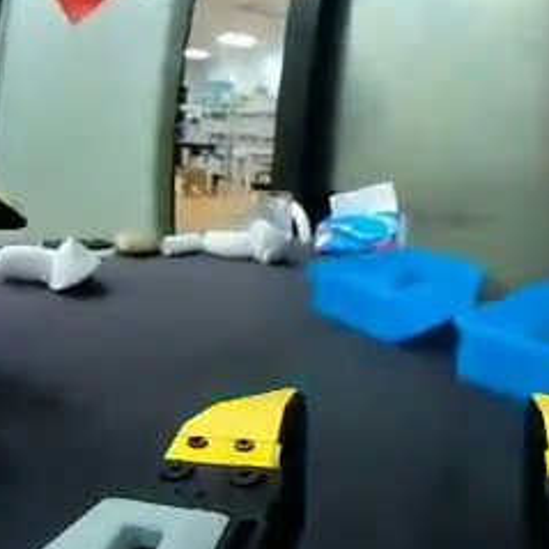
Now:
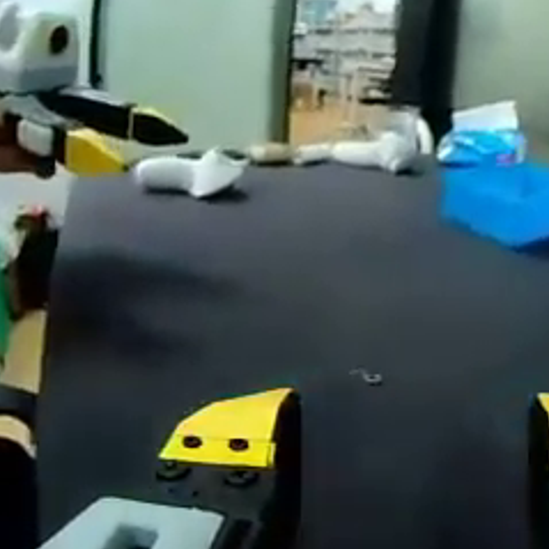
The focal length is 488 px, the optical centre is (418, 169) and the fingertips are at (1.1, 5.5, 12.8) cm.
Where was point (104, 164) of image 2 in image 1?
out of view
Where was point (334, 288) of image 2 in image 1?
[186, 400]
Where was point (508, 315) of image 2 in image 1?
[382, 428]
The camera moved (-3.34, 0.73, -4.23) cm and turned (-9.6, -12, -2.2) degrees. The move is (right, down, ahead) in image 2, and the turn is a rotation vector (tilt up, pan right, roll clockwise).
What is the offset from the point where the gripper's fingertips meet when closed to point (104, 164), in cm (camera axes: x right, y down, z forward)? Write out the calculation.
Same point in image 1: out of view, so can't triangulate
Estimated depth ≈ 26.2 cm
Right of the camera ≈ -19.8 cm
Down from the camera ≈ -0.4 cm
Offset = (right, down, depth) - fingertips = (-19.8, -0.4, 26.2) - (1.1, 5.5, 12.8) = (-20.9, -5.9, 13.4) cm
Is that point where the fingertips would close? no
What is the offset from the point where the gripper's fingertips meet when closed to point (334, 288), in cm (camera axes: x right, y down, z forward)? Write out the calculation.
Same point in image 1: (186, 400)
Lens distortion: too large to triangulate
Estimated depth ≈ 36.6 cm
Right of the camera ≈ -6.5 cm
Down from the camera ≈ 9.2 cm
Offset = (right, down, depth) - fingertips = (-6.5, 9.2, 36.6) - (1.1, 5.5, 12.8) = (-7.6, 3.7, 23.8) cm
Is that point where the fingertips would close? no
